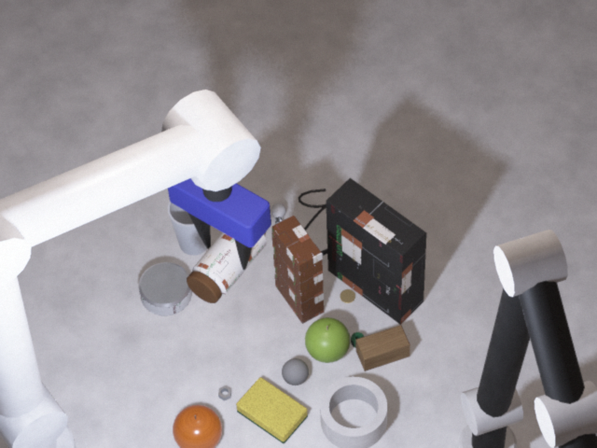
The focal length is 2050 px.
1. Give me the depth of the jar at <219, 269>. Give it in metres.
3.07 m.
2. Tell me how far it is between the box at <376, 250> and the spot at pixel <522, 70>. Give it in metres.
0.57 m.
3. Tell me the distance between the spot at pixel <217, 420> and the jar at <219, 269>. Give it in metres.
0.25 m.
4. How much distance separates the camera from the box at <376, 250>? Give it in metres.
3.17 m.
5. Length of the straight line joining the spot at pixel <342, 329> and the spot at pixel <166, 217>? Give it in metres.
0.39 m.
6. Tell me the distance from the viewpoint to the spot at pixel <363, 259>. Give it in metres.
3.23 m.
